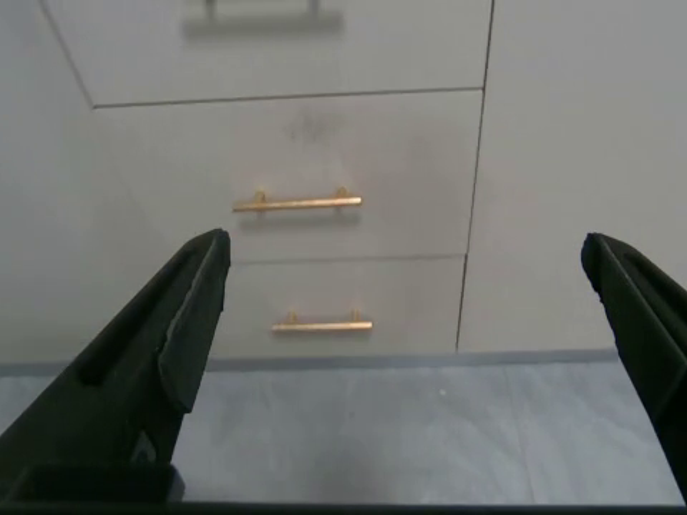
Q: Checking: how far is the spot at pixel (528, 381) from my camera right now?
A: ~0.816 m
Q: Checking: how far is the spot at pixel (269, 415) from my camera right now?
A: ~0.843 m
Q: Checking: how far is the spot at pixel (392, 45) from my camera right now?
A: ~0.458 m
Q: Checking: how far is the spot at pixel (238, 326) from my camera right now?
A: ~0.786 m
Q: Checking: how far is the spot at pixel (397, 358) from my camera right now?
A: ~0.861 m
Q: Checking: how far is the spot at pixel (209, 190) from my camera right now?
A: ~0.586 m
